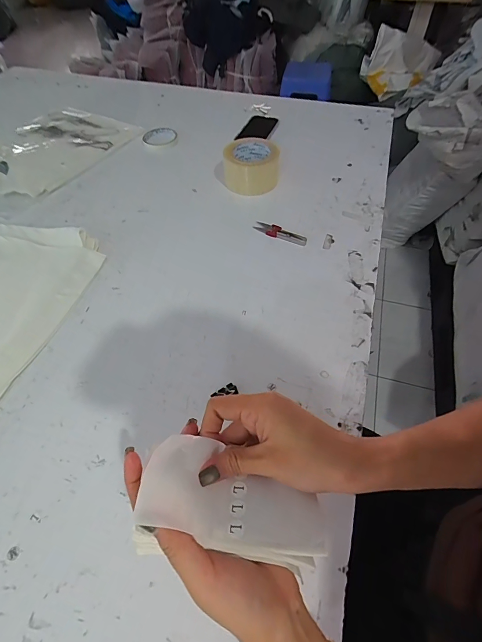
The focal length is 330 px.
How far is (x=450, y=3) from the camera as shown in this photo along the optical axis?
1833 mm

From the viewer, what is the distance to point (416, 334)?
1.430m

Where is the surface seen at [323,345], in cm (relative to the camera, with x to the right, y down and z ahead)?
(11.8, 3.5, 47.9)

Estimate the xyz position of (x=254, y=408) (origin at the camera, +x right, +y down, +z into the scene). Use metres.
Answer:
(0.011, 0.068, 0.257)

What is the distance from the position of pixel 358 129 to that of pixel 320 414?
2.442 feet

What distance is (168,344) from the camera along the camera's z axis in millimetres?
478

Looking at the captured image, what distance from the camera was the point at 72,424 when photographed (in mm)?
411

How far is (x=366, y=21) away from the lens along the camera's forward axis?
177.3cm

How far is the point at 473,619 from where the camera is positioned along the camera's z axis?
0.930 ft

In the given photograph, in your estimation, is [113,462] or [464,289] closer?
[113,462]

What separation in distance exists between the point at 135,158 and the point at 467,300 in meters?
1.162

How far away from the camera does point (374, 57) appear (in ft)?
6.097

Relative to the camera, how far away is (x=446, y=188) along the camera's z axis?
1.386 metres

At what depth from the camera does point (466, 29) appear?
1.868 m

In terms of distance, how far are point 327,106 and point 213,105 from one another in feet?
0.968

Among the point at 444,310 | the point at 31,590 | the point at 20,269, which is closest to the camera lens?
the point at 31,590

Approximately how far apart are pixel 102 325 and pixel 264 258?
0.284 meters

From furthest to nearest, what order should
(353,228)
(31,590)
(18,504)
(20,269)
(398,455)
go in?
1. (353,228)
2. (20,269)
3. (18,504)
4. (31,590)
5. (398,455)

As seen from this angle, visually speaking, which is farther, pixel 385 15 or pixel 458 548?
pixel 385 15

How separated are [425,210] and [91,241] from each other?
1.474 metres

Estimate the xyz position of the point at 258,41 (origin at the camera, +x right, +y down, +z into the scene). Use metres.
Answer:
(0.092, -1.428, 1.732)

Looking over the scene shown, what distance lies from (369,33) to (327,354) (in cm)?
215.0
